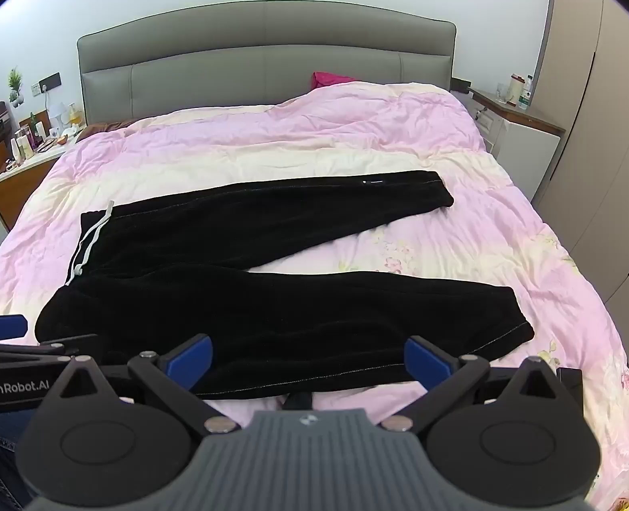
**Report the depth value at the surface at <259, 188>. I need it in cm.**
~71.9 cm

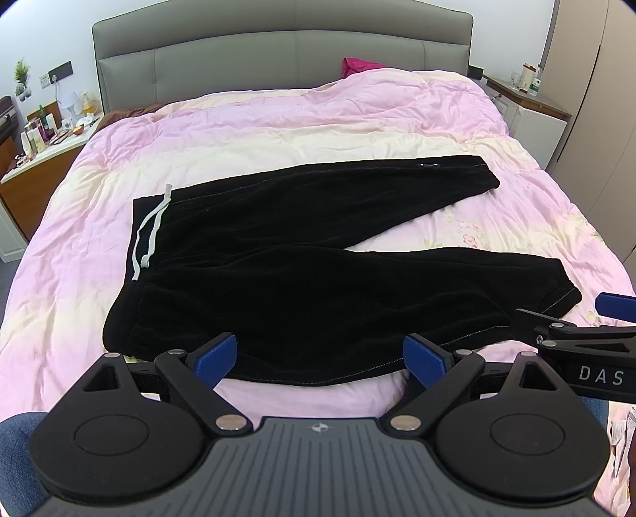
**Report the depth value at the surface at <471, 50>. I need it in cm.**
~113.5 cm

